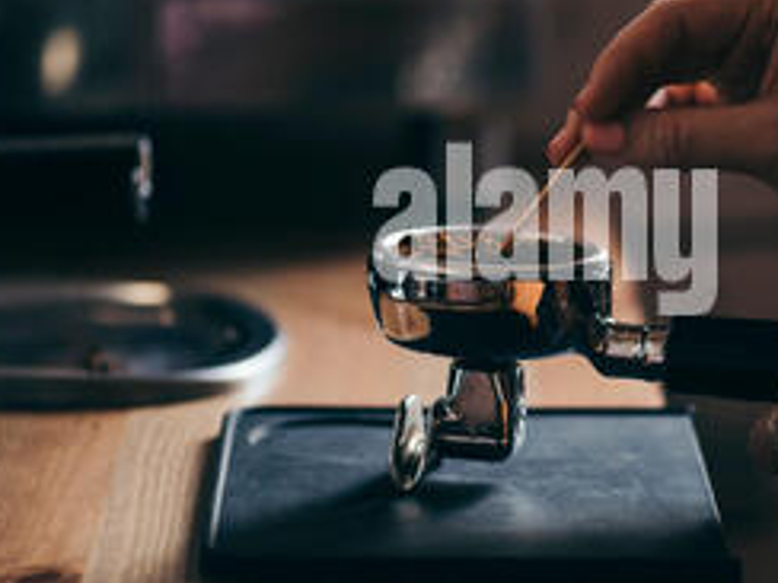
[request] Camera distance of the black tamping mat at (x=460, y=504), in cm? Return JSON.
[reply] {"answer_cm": 75.6}
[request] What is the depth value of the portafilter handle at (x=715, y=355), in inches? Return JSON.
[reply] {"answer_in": 30.1}
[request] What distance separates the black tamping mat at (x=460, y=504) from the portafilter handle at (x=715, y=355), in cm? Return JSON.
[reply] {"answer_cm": 9.3}
